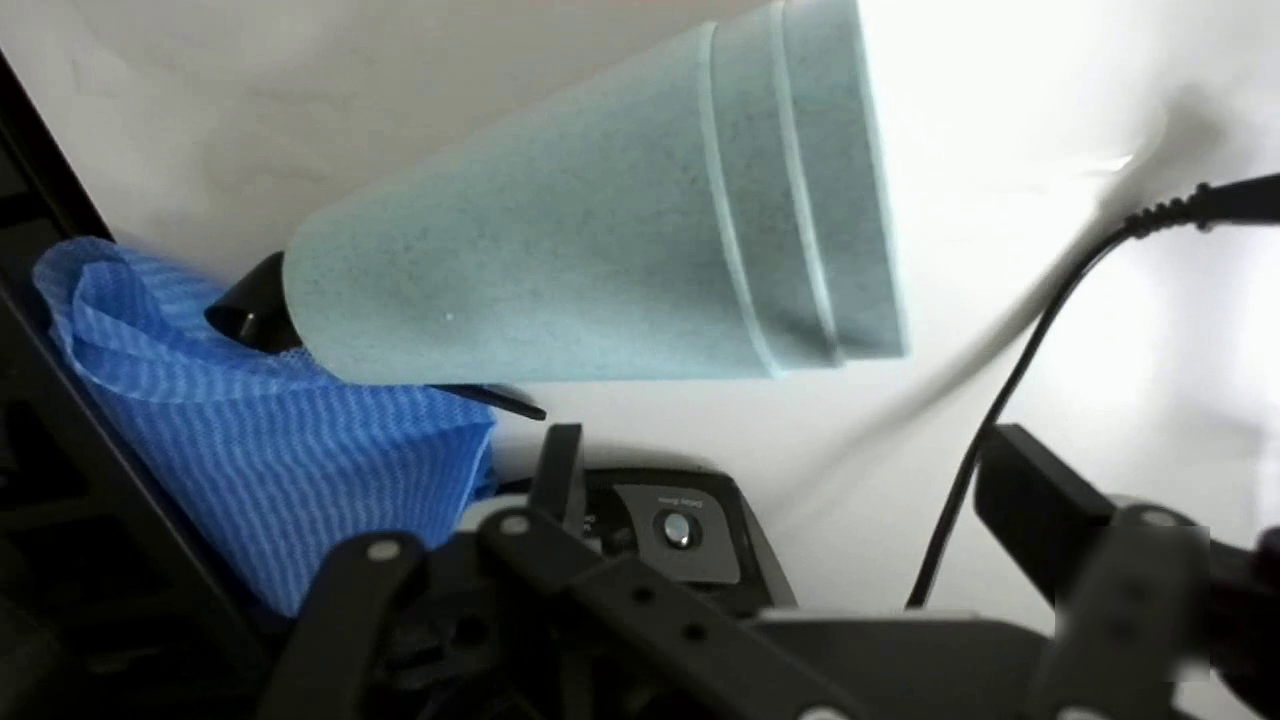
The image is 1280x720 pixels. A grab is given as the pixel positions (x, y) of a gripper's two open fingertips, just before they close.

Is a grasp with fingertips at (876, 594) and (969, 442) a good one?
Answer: Yes

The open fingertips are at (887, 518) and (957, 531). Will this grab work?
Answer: Yes

